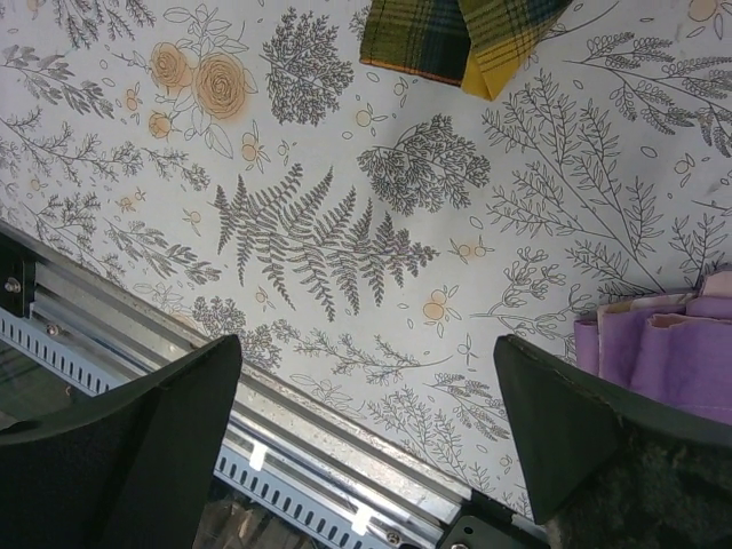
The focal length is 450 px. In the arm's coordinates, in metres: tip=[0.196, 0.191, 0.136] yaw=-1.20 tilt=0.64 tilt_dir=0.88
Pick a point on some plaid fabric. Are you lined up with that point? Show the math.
Plaid fabric: pixel (446, 40)
Spot straight below the gripper: (446, 245)
Gap right in the picture: about -0.003 m
Gap up in the picture: about 0.108 m
Picture right, in the arm's axes = (cos(yaw), sin(yaw)) = (cos(-1.20), sin(-1.20)) = (0.362, -0.932)
Picture up, in the arm's axes = (-sin(yaw), cos(yaw)) = (0.932, 0.362)
Move = gap right * picture right + gap up * picture up = -0.003 * (0.362, -0.932) + 0.108 * (0.932, 0.362) = (0.100, 0.042) m
Goal = tip + move = (0.196, 0.191) + (0.100, 0.042) = (0.296, 0.233) m
Distance to move = sqrt(0.100^2 + 0.042^2) = 0.108 m
Lined up (within 0.02 m)? 0.108 >= 0.02, so no
